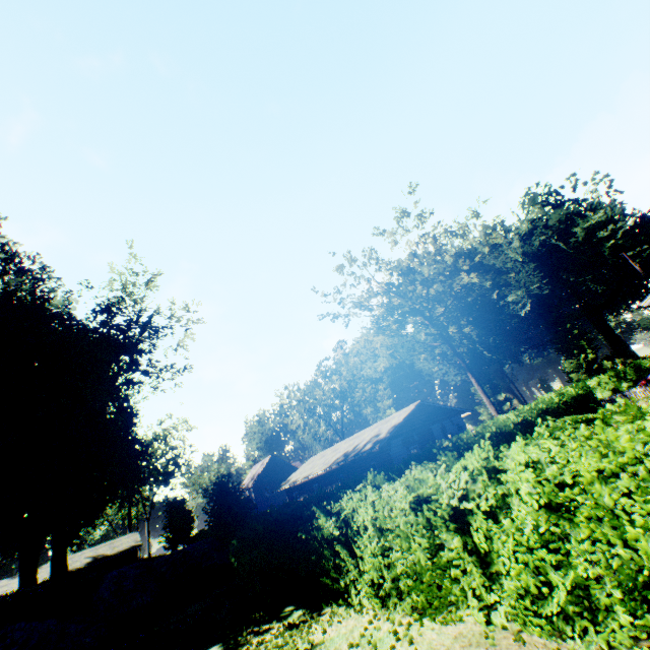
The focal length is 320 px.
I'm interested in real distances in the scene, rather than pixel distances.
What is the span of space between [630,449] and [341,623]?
705 centimetres

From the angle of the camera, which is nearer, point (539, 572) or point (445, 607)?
point (539, 572)

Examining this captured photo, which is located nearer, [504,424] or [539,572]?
[539,572]

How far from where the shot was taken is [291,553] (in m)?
10.9

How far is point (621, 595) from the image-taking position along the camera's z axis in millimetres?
3801

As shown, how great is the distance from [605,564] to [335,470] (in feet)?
94.7

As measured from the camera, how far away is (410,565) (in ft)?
20.3

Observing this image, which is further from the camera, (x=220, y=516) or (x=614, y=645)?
(x=220, y=516)

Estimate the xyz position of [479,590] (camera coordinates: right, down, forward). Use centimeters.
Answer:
(257, 440, 538)

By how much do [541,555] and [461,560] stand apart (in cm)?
153

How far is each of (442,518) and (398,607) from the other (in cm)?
214

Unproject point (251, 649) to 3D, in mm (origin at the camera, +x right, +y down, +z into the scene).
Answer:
(-1728, 7617, 7629)

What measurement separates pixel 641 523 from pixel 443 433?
2693 centimetres

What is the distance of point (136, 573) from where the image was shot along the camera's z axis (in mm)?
17453

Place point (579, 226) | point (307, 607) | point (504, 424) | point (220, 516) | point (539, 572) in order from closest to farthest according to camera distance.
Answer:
point (539, 572)
point (307, 607)
point (220, 516)
point (504, 424)
point (579, 226)

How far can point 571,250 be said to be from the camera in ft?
188

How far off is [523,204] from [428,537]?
2682 inches

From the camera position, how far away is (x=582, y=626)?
4039 millimetres

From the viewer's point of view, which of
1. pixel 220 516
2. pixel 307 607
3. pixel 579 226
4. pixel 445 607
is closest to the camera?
pixel 445 607

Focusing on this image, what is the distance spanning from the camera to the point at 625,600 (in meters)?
3.77

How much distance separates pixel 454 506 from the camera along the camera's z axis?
19.0 feet

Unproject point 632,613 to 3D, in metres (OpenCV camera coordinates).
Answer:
(3.83, 3.60, 4.05)

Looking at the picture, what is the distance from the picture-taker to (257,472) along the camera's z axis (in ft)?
209
